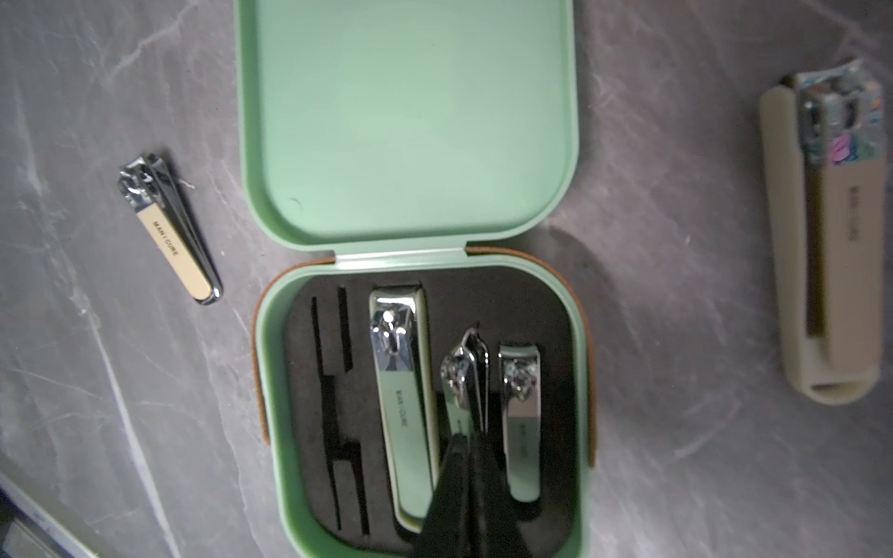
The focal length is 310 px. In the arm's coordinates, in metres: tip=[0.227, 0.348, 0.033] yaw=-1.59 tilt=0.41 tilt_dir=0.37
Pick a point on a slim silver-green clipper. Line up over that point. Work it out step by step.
Slim silver-green clipper: pixel (460, 379)
Where the gripper would land: (457, 435)
Offset right in the image ≈ 0.001 m
Offset up in the image ≈ 0.020 m
Image right, in the arm's axes = (cos(yaw), sin(yaw)) = (cos(-1.59), sin(-1.59)) = (-0.019, -1.000)
Image up, in the arm's axes = (-sin(yaw), cos(yaw)) = (1.000, -0.019)
Move = offset right * image right + offset up * image up = 0.001 * (-0.019, -1.000) + 0.020 * (1.000, -0.019) = (0.020, -0.001) m
Target = tip + move = (0.227, 0.348) + (0.020, -0.001) = (0.247, 0.347) m
Length of the move = sqrt(0.020^2 + (-0.001)^2) = 0.02002 m
Lined up to begin with (within 0.02 m)? 0.02002 >= 0.02, so no
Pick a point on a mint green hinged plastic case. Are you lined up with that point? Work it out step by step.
Mint green hinged plastic case: pixel (272, 387)
Where the gripper would land: (457, 435)
Offset right in the image ≈ -0.070 m
Offset up in the image ≈ 0.010 m
Image right, in the arm's axes = (cos(yaw), sin(yaw)) = (cos(-1.59), sin(-1.59)) = (-0.019, -1.000)
Image up, in the arm's axes = (-sin(yaw), cos(yaw)) = (1.000, -0.019)
Move = offset right * image right + offset up * image up = -0.070 * (-0.019, -1.000) + 0.010 * (1.000, -0.019) = (0.011, 0.070) m
Target = tip + move = (0.227, 0.348) + (0.011, 0.070) = (0.238, 0.418) m
Length of the move = sqrt(0.011^2 + 0.070^2) = 0.071 m
Lined up (within 0.02 m)? 0.071 >= 0.02, so no
